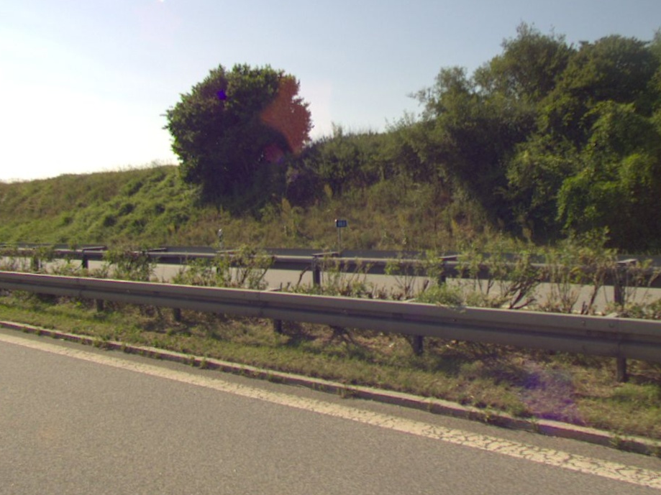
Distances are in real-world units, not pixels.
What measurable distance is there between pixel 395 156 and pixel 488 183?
6761 mm

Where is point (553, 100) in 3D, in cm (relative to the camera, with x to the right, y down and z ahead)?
(769, -492, 2450)

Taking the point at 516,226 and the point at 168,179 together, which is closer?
the point at 516,226

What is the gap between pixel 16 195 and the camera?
62.8 m

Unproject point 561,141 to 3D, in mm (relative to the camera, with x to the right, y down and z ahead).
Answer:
(7767, -3495, 23941)

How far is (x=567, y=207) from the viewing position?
22365mm

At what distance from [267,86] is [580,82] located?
2063 cm

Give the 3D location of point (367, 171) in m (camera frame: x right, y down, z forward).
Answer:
(1.71, -3.40, 32.70)

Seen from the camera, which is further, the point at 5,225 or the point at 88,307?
the point at 5,225

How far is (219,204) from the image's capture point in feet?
128

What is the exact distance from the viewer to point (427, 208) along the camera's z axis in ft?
94.8

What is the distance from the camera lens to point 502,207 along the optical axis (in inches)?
1013

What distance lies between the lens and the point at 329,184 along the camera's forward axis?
34.0 meters

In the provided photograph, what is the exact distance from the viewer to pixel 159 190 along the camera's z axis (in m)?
45.9

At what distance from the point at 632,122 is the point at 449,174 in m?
7.42

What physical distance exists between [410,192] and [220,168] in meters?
12.6

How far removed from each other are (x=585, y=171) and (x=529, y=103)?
4.13m

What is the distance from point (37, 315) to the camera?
1168 centimetres

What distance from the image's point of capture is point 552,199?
76.6 feet

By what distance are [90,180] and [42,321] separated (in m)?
46.4

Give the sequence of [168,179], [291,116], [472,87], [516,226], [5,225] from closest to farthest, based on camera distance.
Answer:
[516,226]
[472,87]
[291,116]
[168,179]
[5,225]

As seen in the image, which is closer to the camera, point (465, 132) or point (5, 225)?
point (465, 132)

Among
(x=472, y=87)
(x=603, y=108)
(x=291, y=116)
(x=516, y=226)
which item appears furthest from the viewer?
(x=291, y=116)
